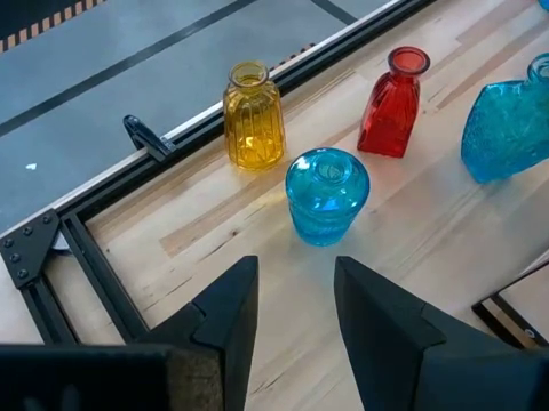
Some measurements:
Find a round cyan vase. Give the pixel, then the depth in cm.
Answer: <326, 195>, 29.4 centimeters
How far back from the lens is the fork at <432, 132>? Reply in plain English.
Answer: I can't see the fork here.
